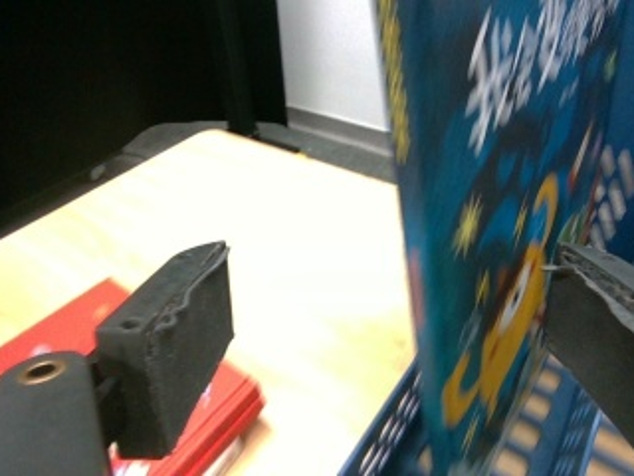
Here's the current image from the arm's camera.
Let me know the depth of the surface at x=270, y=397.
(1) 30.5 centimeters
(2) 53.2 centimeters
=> 1
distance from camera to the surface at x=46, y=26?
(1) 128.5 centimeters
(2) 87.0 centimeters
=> 1
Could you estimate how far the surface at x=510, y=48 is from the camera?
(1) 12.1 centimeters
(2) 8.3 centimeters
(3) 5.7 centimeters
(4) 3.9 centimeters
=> 1
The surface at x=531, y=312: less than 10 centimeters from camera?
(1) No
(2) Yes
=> 1
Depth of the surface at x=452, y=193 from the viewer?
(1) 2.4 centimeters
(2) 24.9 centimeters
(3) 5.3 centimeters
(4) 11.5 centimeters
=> 4
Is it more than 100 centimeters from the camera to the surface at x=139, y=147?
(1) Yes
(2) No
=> 1
